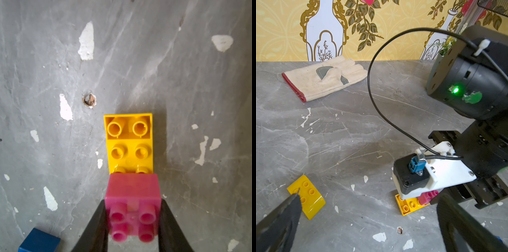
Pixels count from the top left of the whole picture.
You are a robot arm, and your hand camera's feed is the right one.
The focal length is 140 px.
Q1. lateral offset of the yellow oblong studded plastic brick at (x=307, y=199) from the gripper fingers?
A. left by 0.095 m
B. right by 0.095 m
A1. A.

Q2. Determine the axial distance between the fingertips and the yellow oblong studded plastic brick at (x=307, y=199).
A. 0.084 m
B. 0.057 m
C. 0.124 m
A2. A.

